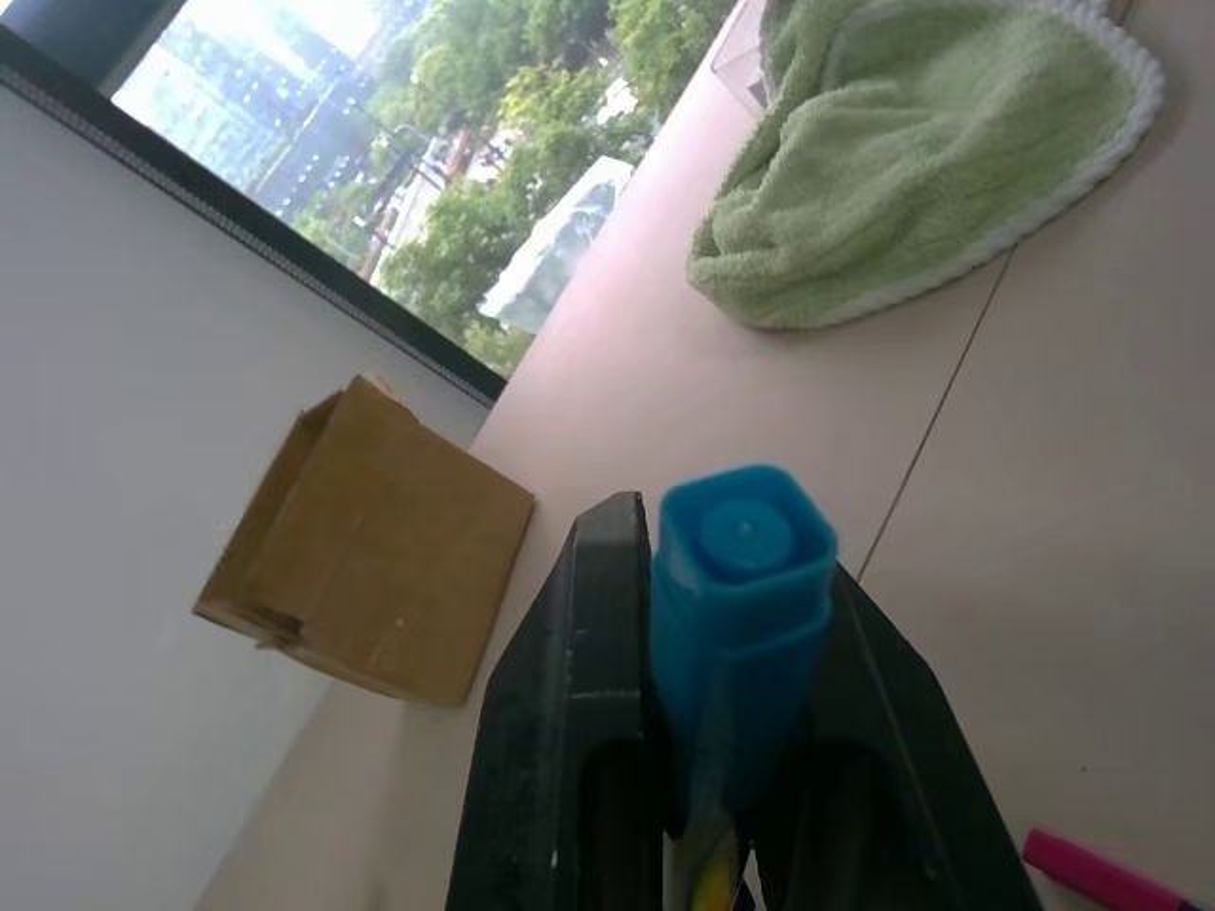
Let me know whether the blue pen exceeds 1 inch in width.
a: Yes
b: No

b

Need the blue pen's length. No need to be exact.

1 inch

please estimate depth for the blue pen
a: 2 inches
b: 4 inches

a

